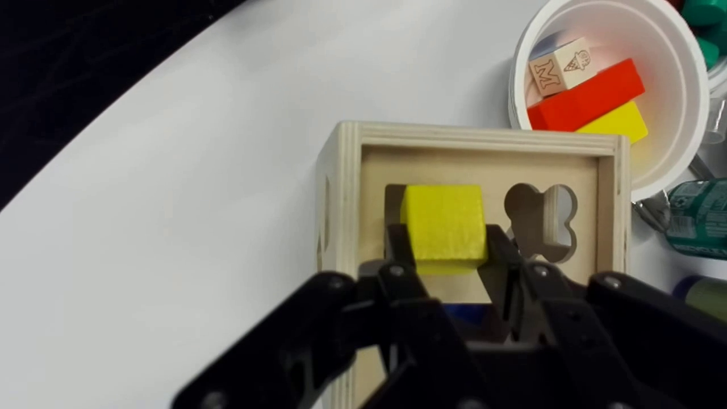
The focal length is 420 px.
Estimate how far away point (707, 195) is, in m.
0.32
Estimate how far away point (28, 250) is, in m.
0.28
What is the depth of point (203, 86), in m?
0.29
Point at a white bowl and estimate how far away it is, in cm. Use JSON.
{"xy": [634, 29], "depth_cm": 30.2}
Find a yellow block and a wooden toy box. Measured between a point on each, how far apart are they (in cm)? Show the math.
Yellow block: pixel (443, 213), depth ≈ 15.9 cm
Wooden toy box: pixel (377, 155), depth ≈ 17.5 cm
Offset in the image plane ≈ 3.5 cm
Depth offset = 17.5 − 15.9 = 1.6 cm
Total distance = √(offset in the image plane² + depth offset²) = √(3.5² + 1.6²) = 3.8 cm
